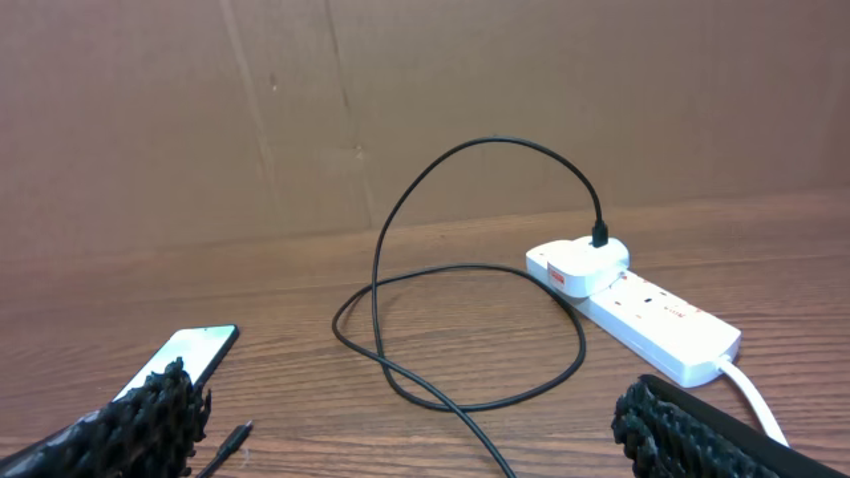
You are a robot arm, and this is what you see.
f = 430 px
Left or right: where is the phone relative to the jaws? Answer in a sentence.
I'd say left.
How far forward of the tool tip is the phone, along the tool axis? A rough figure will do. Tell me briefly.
About 0.28 m.
